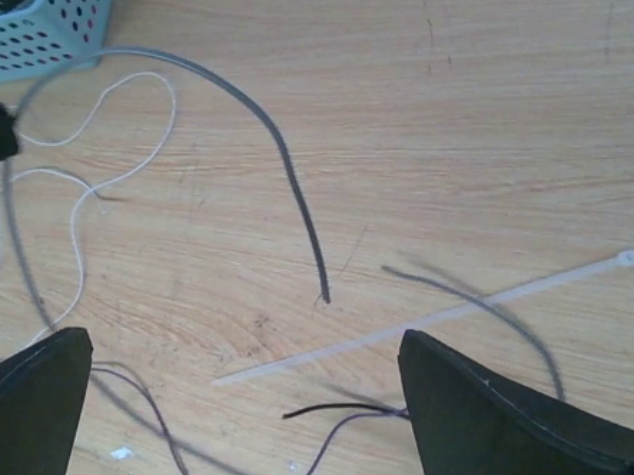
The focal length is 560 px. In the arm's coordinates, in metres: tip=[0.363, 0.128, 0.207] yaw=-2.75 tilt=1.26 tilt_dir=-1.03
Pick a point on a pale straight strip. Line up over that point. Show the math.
Pale straight strip: at (627, 258)
Spot straight below the gripper: (396, 415)
Gap right in the image: about 0.127 m
Gap up in the image: about 0.073 m
Image right, in the arm's axes = (cos(yaw), sin(yaw)) = (cos(-2.75), sin(-2.75)) = (-0.924, -0.382)
Image up, in the arm's axes = (-sin(yaw), cos(yaw)) = (0.382, -0.924)
Move = gap right * image right + gap up * image up = 0.127 * (-0.924, -0.382) + 0.073 * (0.382, -0.924) = (-0.089, -0.116) m
New position = tip + move = (0.363, 0.128) + (-0.089, -0.116) = (0.274, 0.012) m
Distance to move = sqrt((-0.089)^2 + (-0.116)^2) = 0.146 m
Lined up before the move (within 0.02 m)? 0.146 >= 0.02, so no
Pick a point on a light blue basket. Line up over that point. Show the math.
Light blue basket: at (15, 46)
Spot straight below the gripper: (396, 415)
Gap right in the image: about -0.280 m
Gap up in the image: about 0.307 m
Image right, in the arm's axes = (cos(yaw), sin(yaw)) = (cos(-2.75), sin(-2.75)) = (-0.924, -0.382)
Image up, in the arm's axes = (-sin(yaw), cos(yaw)) = (0.382, -0.924)
Move = gap right * image right + gap up * image up = -0.280 * (-0.924, -0.382) + 0.307 * (0.382, -0.924) = (0.376, -0.177) m
New position = tip + move = (0.363, 0.128) + (0.376, -0.177) = (0.739, -0.049) m
Distance to move = sqrt(0.376^2 + (-0.177)^2) = 0.416 m
Lined up before the move (within 0.02 m)? 0.416 >= 0.02, so no
